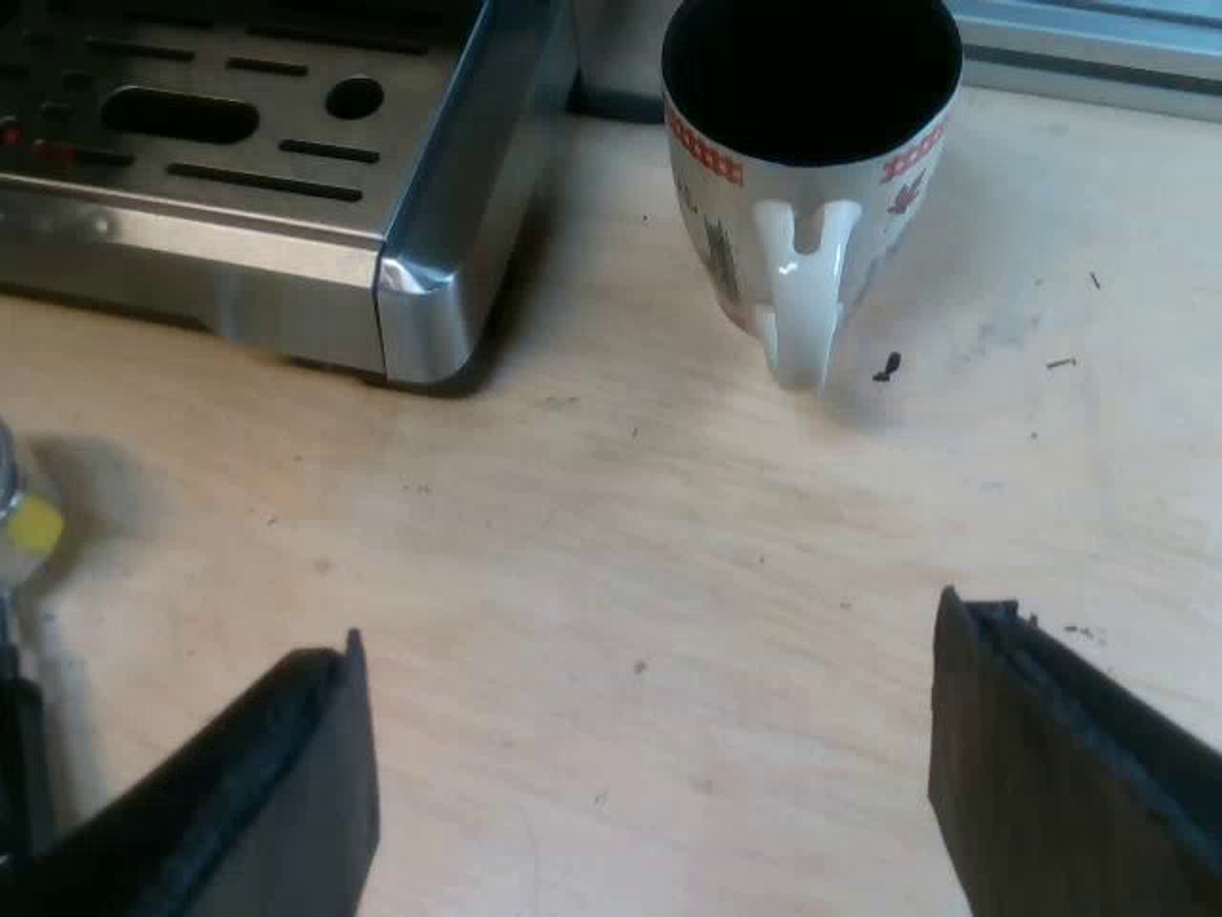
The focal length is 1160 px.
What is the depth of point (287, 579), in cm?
36.4
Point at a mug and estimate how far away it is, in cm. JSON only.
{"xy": [812, 165], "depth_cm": 29.8}
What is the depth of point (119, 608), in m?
0.36
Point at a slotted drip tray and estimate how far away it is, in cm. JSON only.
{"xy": [230, 134], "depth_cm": 38.9}
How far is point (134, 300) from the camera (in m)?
0.39
